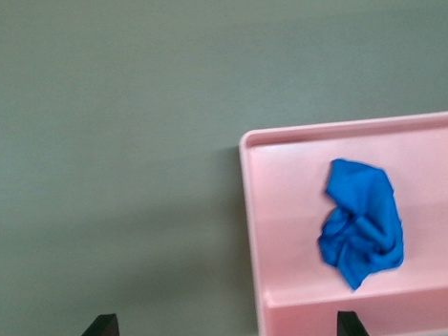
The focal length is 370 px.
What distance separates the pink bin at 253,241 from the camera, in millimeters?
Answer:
393 mm.
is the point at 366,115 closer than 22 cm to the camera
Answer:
No.
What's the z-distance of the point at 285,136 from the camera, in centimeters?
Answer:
44.0 cm.
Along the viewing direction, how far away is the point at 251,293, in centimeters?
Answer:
47.7 cm.
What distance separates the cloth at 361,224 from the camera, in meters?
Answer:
0.425 m.
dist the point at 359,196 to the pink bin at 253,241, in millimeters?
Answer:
147 mm.
